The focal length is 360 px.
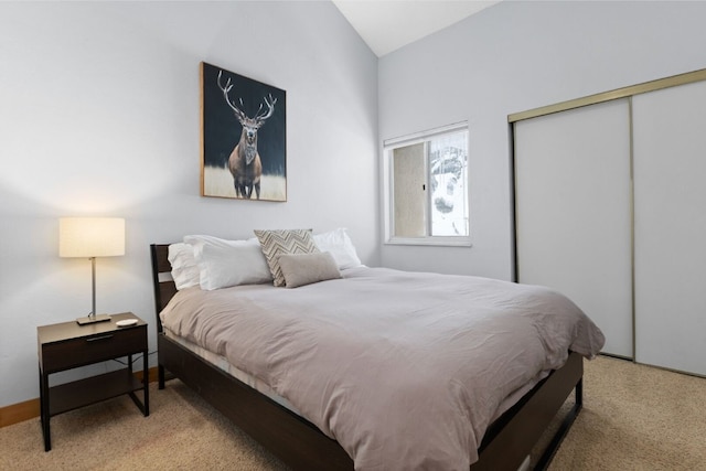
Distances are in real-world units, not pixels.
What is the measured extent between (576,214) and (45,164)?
11.9ft

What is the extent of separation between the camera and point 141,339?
79.1 inches

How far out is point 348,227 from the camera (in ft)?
12.7

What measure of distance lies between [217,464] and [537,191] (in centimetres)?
298

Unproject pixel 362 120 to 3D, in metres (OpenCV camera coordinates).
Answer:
(0.11, -1.29, 4.06)

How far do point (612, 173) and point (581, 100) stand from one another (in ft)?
2.00

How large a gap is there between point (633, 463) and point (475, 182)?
2.41m

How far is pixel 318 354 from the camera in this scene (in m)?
1.22

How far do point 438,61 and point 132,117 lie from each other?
2.83m

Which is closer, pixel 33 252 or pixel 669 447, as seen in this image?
pixel 669 447

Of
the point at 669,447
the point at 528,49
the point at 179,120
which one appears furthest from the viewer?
the point at 528,49

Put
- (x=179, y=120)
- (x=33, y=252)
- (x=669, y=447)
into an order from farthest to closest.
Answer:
(x=179, y=120) > (x=33, y=252) > (x=669, y=447)

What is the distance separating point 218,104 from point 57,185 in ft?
3.97

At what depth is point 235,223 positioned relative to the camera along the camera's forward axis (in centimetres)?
295

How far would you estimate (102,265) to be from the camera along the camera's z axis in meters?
2.28

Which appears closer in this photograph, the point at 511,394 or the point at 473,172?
the point at 511,394

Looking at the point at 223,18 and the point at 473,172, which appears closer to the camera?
the point at 223,18

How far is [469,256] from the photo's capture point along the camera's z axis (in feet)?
11.5

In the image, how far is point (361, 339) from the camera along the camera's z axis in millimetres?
1209

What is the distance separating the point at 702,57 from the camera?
2.33 m

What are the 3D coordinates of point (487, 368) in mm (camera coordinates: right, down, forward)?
(413, 411, 1116)

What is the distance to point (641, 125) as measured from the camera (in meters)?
2.55

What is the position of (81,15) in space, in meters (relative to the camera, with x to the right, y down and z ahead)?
(-1.64, -1.33, 2.19)
